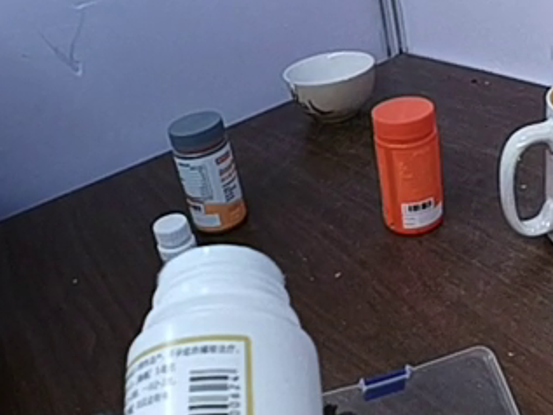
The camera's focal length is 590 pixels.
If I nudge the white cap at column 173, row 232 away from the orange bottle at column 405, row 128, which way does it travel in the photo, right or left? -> left
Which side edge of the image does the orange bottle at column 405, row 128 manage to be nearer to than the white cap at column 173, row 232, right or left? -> right
